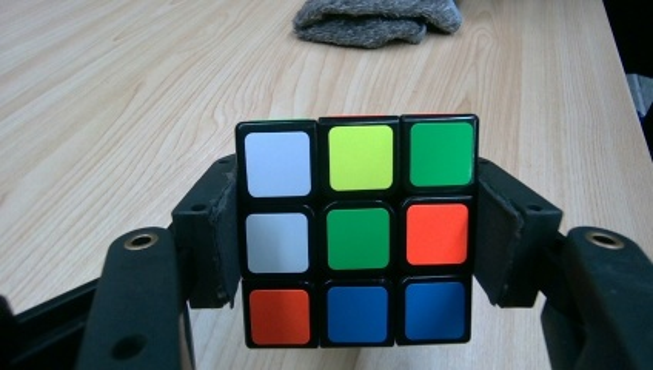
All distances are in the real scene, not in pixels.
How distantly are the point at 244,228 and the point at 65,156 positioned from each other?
0.182m

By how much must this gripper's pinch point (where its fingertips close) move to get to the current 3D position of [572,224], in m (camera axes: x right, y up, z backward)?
(0.127, -0.020, -0.073)

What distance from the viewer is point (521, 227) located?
0.073 m

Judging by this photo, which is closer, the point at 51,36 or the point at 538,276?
the point at 538,276

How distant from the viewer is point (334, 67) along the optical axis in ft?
0.889

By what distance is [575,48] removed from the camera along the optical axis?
302 mm

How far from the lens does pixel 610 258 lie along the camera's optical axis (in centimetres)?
6.2

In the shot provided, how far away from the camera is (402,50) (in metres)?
0.290

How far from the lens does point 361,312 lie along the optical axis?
9.1 cm

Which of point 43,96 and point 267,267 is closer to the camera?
point 267,267

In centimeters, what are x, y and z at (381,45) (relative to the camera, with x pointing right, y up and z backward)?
(4.8, 12.2, -29.2)

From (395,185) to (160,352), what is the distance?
6.2 centimetres

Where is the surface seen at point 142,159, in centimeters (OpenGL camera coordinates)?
(-11.3, 1.6, -20.5)

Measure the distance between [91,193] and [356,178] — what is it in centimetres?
17.4

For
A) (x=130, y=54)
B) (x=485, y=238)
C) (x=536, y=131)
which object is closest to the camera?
(x=485, y=238)

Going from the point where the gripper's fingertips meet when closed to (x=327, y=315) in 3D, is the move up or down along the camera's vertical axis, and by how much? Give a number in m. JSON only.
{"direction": "down", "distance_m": 0.034}

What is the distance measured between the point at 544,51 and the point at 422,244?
0.989ft

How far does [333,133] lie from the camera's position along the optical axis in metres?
0.085

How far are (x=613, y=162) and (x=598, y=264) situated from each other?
0.208 m

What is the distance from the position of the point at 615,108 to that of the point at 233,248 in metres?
0.300

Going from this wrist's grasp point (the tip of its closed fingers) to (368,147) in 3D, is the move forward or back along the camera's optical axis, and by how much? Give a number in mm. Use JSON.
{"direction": "back", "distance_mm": 26}

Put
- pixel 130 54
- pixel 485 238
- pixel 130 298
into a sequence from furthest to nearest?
pixel 130 54
pixel 485 238
pixel 130 298

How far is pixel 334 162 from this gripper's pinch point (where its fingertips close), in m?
0.027

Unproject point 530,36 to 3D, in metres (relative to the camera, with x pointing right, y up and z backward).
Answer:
(0.193, 0.141, -0.314)

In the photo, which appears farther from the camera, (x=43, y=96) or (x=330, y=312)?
(x=43, y=96)

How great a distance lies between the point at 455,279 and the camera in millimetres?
90

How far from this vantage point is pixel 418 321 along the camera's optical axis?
9.1cm
